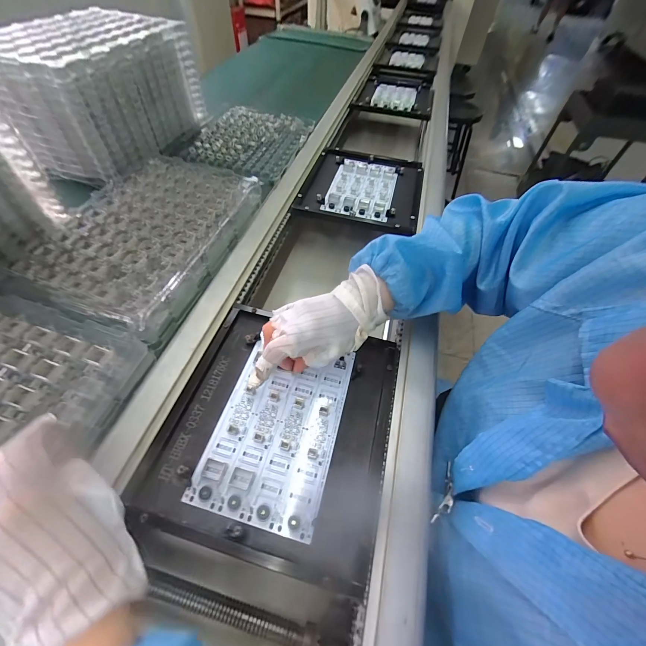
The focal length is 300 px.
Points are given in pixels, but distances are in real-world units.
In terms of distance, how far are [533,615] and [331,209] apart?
0.567 meters

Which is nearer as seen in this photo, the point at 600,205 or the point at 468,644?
the point at 468,644

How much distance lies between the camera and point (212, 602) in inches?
11.78

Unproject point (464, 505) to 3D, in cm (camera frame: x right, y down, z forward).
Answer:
(13.4, 17.3, 28.2)

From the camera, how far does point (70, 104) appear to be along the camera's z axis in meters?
0.435

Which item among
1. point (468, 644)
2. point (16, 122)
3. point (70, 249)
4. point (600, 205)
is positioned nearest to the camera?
point (468, 644)

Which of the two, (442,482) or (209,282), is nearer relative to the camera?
(442,482)

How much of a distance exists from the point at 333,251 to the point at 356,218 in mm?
132

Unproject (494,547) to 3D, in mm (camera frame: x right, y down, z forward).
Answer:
(128, 167, 222)

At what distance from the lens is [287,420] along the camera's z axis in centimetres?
33.5

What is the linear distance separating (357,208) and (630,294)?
441mm

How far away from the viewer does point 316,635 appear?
0.289m

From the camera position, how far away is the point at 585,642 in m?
0.159

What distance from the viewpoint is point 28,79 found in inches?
16.66

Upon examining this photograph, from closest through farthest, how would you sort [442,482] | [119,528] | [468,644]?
[119,528]
[468,644]
[442,482]

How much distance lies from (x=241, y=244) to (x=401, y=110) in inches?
29.72

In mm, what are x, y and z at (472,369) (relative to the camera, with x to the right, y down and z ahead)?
(170, 53, 337)

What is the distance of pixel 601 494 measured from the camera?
0.193 metres

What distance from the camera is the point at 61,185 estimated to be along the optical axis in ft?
1.852

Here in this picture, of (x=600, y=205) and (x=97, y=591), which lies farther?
(x=600, y=205)

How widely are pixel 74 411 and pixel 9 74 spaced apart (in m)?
0.502

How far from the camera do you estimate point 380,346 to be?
0.387m

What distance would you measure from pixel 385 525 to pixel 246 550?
0.419 ft
